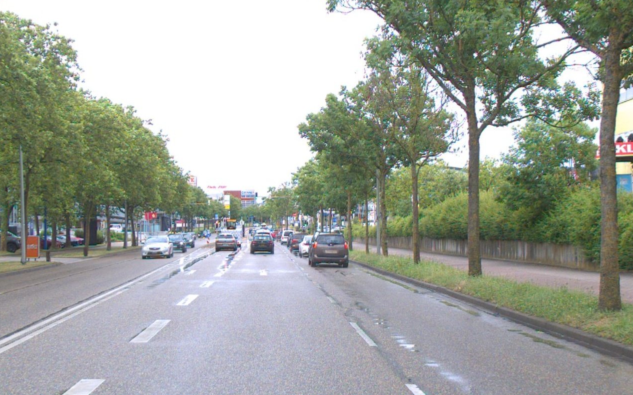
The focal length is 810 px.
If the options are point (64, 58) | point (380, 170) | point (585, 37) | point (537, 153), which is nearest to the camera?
point (585, 37)

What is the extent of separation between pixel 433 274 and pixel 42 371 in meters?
18.1

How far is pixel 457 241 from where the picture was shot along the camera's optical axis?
48909 mm

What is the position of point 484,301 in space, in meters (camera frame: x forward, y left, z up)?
(18.02, -3.74, -2.22)

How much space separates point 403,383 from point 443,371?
1069 millimetres

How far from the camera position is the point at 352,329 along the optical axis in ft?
42.9

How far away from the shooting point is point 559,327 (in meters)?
13.4

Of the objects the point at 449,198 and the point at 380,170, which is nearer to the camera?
the point at 380,170

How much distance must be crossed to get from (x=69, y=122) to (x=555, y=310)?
30.8 m

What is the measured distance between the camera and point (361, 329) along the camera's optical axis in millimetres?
13191

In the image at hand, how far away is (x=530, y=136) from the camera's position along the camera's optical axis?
33.4m

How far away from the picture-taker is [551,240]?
31825 mm

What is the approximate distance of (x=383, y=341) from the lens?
11830 mm

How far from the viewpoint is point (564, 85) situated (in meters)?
22.1

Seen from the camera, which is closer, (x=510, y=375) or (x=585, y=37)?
(x=510, y=375)

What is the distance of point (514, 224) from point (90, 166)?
24.6 m

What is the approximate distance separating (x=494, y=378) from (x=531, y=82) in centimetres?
1340

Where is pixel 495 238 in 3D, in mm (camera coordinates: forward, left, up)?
(41002, -9020, -1985)

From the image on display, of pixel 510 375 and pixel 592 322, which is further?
pixel 592 322

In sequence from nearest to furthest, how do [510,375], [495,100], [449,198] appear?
[510,375] < [495,100] < [449,198]

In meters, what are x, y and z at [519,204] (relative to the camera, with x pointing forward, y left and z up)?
(32.80, -8.16, -0.26)

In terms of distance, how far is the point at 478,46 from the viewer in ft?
64.2

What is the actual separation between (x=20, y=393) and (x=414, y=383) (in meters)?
4.02
